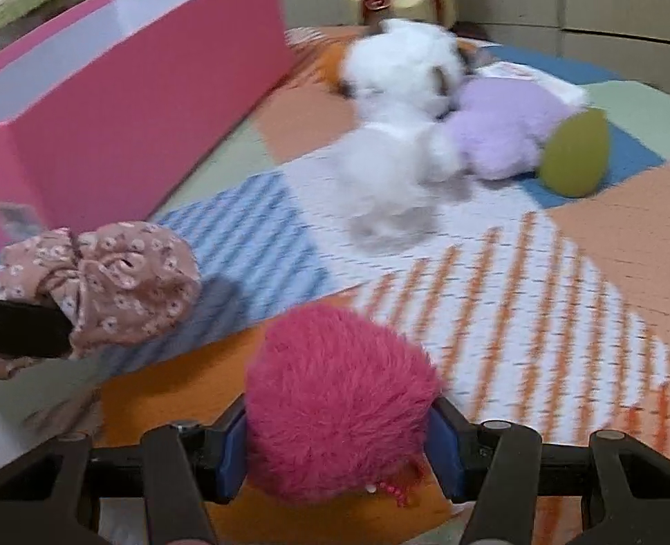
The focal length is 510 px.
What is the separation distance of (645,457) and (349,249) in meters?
0.20

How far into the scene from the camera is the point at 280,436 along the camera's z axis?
4.68 inches

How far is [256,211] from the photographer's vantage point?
0.30 meters

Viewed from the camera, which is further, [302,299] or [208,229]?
[208,229]

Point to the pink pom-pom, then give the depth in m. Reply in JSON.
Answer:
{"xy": [339, 402], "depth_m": 0.122}

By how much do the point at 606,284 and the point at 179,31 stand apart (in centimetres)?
29.3

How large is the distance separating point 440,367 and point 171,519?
0.516ft

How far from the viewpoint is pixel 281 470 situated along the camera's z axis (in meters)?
0.12

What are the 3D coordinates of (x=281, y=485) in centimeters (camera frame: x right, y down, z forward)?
(-1.3, 5.2, 11.9)

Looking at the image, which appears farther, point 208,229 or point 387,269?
point 208,229

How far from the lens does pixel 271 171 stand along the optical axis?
1.075ft

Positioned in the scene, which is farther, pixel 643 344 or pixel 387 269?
pixel 387 269

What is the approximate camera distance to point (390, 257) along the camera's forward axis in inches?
10.09

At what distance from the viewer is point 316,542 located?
0.524ft

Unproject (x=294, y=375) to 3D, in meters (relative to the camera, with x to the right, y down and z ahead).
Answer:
(-0.010, 0.025, 0.125)

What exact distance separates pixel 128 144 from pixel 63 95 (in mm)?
59

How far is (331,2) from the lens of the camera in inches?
38.65

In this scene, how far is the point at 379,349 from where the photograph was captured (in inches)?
5.13
